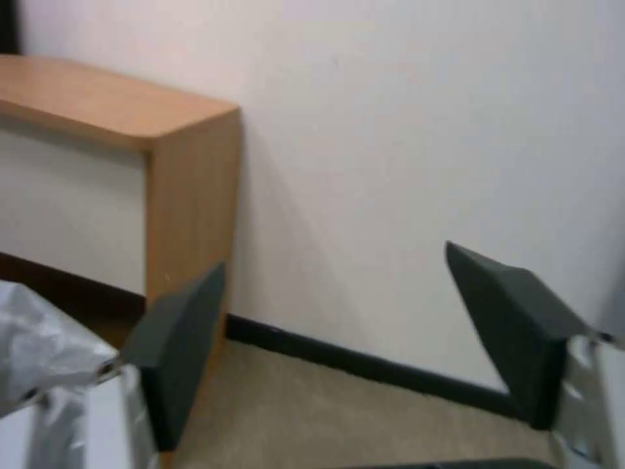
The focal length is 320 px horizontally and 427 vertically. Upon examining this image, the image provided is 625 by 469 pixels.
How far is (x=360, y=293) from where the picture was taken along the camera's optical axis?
75.1cm

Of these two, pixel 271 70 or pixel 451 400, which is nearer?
pixel 271 70

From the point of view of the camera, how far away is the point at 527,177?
25.20 inches

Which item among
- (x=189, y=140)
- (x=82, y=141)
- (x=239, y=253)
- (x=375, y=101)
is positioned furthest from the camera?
(x=239, y=253)

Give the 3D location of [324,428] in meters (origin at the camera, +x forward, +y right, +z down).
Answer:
(0.680, 0.023, 0.319)

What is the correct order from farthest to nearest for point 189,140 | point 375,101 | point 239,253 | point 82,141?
point 239,253
point 375,101
point 189,140
point 82,141

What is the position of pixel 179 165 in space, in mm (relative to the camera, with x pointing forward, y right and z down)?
(425, -181, -68)

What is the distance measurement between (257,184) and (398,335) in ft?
1.42

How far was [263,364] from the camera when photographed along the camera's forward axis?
779 millimetres

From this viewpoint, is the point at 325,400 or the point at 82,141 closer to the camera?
the point at 82,141

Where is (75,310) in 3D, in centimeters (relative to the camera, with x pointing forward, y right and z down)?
(67.3, -51.4, 12.7)

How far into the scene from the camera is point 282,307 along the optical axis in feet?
2.57

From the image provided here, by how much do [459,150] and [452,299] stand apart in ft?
0.84

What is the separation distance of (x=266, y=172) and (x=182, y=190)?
0.27 meters

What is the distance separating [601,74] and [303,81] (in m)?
0.55

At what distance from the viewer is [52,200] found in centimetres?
38.7

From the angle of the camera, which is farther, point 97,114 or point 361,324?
point 361,324

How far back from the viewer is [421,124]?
0.64 m

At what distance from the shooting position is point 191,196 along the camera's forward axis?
1.573 feet

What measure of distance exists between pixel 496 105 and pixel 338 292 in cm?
44.0

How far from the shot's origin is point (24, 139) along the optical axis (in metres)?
0.37

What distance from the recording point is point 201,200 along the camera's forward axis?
519 mm

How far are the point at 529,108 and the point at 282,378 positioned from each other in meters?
0.68
